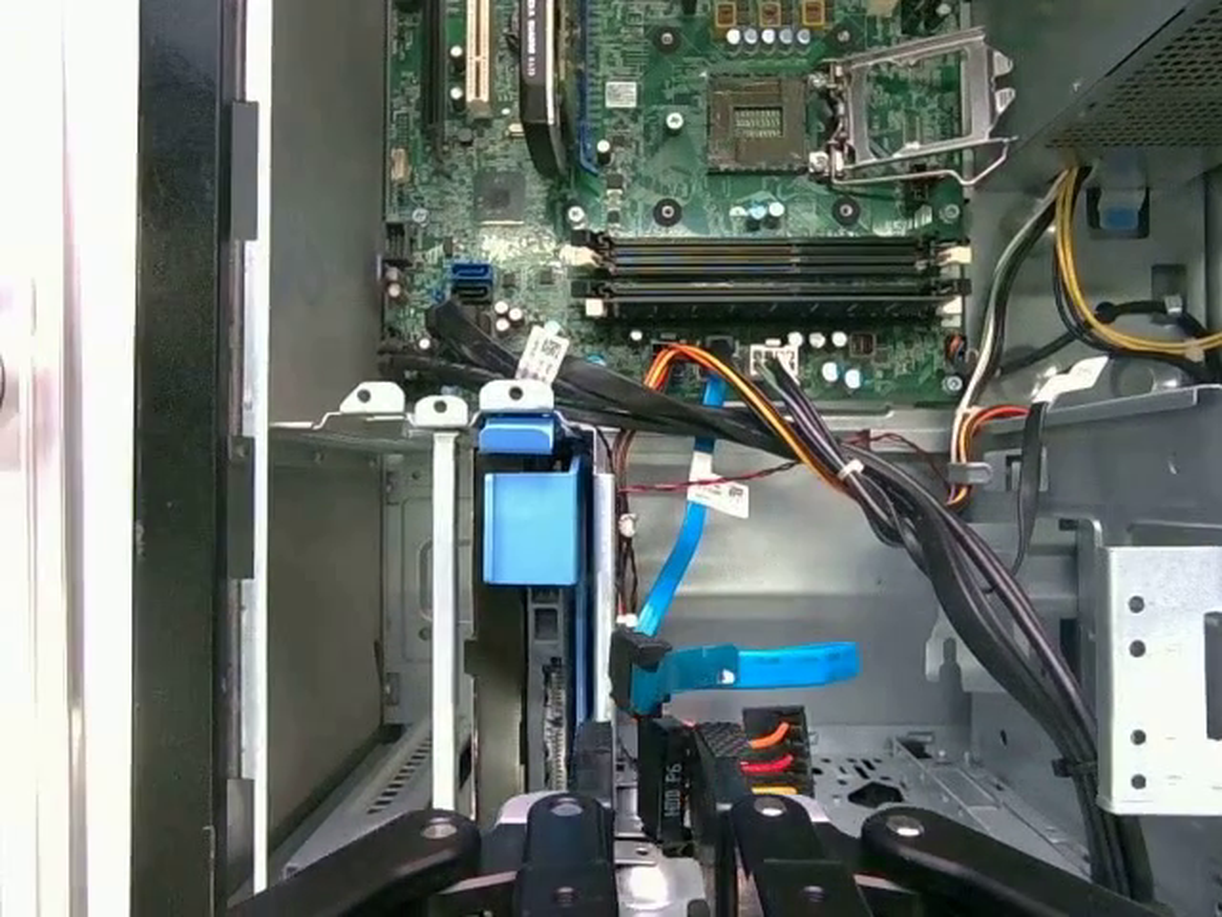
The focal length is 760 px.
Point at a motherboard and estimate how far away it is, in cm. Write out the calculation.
Location: (613, 176)
Edge pixels: (386, 203), (965, 203)
Apparent span = 965 − 386 = 579 px
Actual span ≈ 24.8 cm
Depth = focal length × actual span ÷ apparent span = 760 × 24.8 ÷ 579 = 32.6 cm
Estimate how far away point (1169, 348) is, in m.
0.27
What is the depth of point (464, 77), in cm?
32.0
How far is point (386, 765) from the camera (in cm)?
27.1
